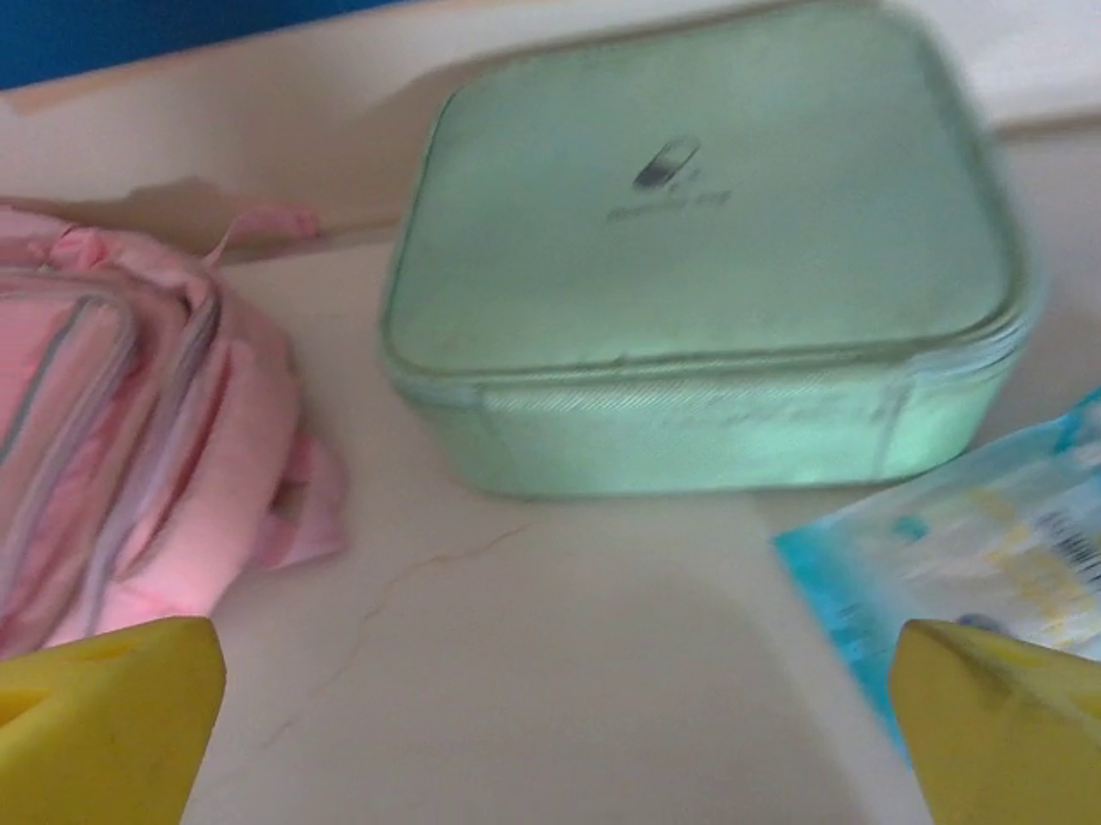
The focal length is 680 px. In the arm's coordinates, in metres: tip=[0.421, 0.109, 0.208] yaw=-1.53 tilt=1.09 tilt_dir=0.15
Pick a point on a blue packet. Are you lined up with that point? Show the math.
Blue packet: at (981, 550)
Going straight down, the gripper lands at: (664, 795)
Gap right in the picture: about 0.130 m
Gap up in the picture: about 0.080 m
Picture right, in the arm's axes = (cos(yaw), sin(yaw)) = (cos(-1.53), sin(-1.53)) = (0.041, -0.999)
Picture up, in the arm's axes = (-sin(yaw), cos(yaw)) = (0.999, 0.041)
Move = gap right * picture right + gap up * picture up = 0.130 * (0.041, -0.999) + 0.080 * (0.999, 0.041) = (0.085, -0.127) m
New position = tip + move = (0.421, 0.109) + (0.085, -0.127) = (0.506, -0.018) m
Distance to move = sqrt(0.085^2 + (-0.127)^2) = 0.153 m
Lined up (within 0.02 m)? 0.153 >= 0.02, so no
